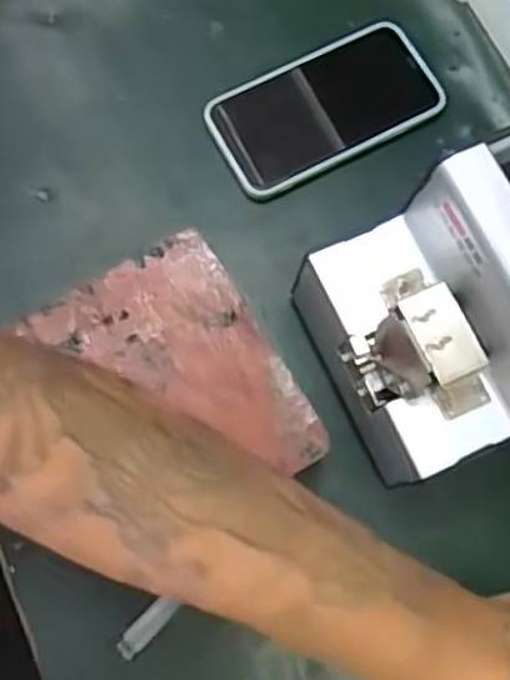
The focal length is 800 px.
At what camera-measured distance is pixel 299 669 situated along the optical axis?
1.450 feet

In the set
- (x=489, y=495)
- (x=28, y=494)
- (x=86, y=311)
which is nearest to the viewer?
(x=28, y=494)

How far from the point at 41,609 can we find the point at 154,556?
147 millimetres

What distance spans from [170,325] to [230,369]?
41 millimetres

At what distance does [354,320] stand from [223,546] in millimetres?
139

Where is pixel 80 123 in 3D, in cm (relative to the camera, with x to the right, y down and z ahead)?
(-11.0, -13.8, 49.4)

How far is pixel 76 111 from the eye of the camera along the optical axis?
496 millimetres

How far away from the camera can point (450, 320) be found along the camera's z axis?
38.0 centimetres

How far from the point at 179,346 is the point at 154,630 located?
0.147m

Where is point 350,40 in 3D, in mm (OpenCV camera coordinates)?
(63, -199, 519)

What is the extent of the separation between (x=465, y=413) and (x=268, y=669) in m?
0.173

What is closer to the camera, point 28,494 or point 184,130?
point 28,494

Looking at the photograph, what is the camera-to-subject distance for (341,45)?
519 millimetres

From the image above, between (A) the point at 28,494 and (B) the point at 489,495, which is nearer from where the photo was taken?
(A) the point at 28,494

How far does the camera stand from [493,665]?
1.094ft

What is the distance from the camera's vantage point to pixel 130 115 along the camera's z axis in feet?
1.628

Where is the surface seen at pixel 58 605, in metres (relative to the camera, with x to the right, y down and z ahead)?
(-0.105, 0.140, 0.439)

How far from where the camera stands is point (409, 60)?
0.515m

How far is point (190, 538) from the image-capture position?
320mm

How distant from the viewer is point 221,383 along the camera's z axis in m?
0.427

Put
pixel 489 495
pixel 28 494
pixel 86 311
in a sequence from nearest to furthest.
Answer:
1. pixel 28 494
2. pixel 86 311
3. pixel 489 495

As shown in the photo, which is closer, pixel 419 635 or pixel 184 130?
pixel 419 635

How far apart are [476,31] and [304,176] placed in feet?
0.534
